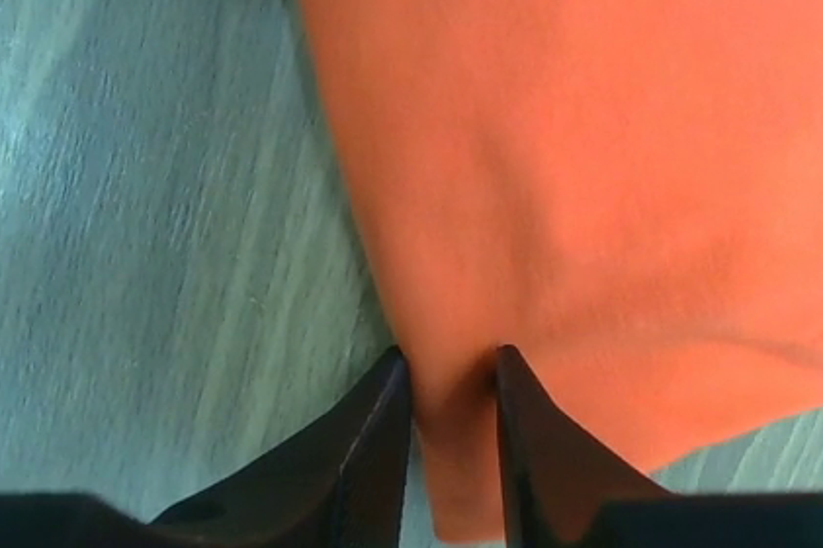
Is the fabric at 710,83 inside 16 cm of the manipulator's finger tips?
yes
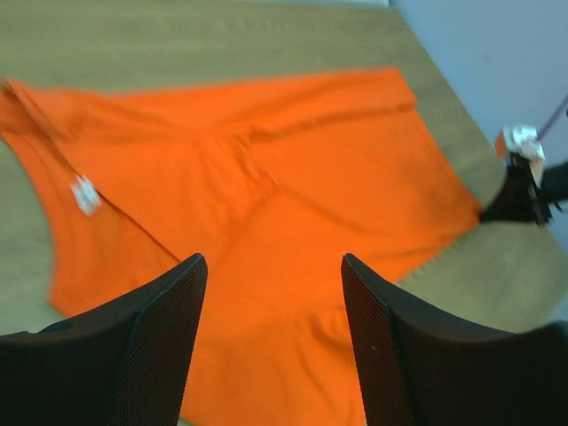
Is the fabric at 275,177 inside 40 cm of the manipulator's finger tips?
yes
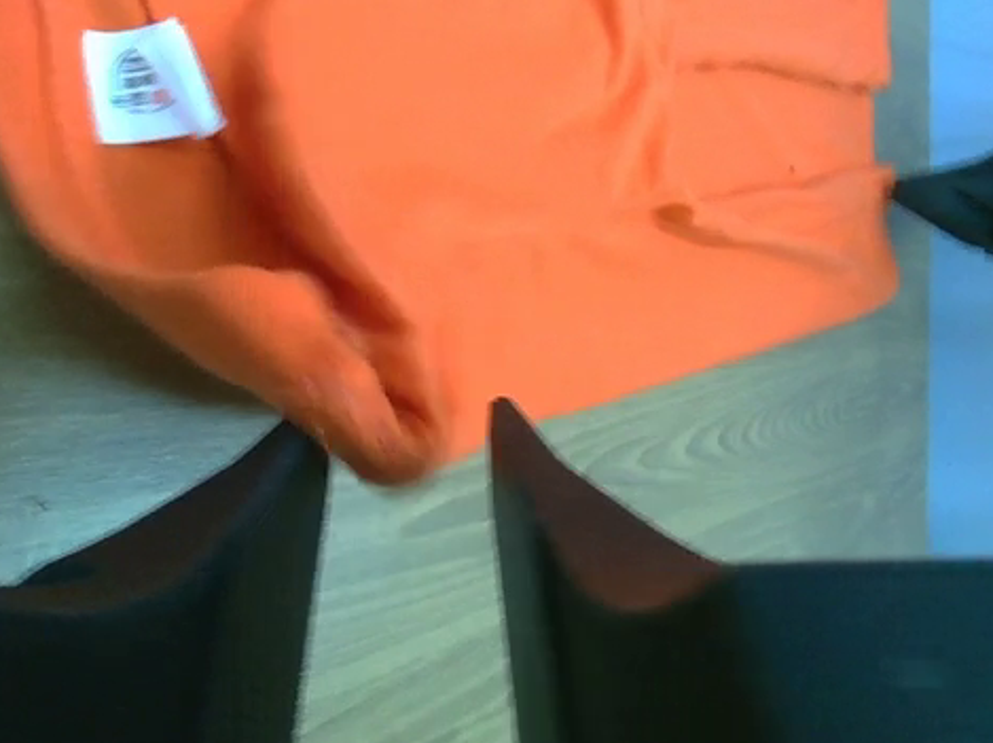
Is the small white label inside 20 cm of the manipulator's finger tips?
yes
